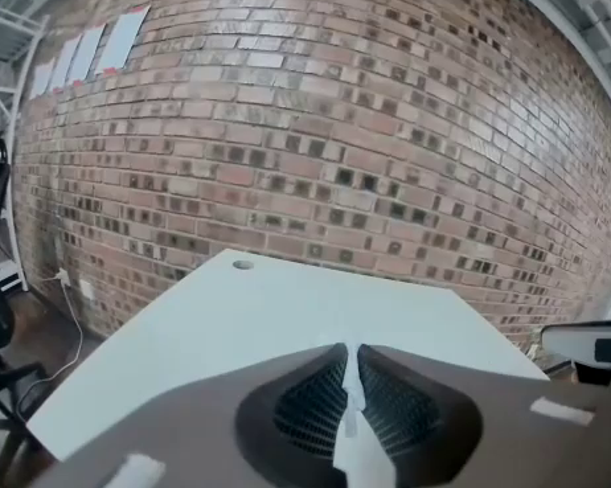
The direct distance between the brick wall located at column 322, row 132 and the white tabletop located at column 282, row 314 works out to forty-eight centimetres.
The direct distance between the surface at column 486, row 183 and the surface at column 323, row 122 works out to fifty-nine centimetres.
The direct distance between the surface at column 394, row 299 and the surface at column 386, row 229 works out to twenty-two centimetres.
The direct distance between the surface at column 192, row 191 and the surface at column 274, row 352 works out to fifty-five centimetres.
The distance between the lens and the surface at column 486, row 183 is fifty-one centimetres.
The distance from the camera to the brick wall located at column 322, row 132 is fifty-three centimetres.
The white tabletop located at column 282, row 314 lies at roughly thirty-seven centimetres from the camera.
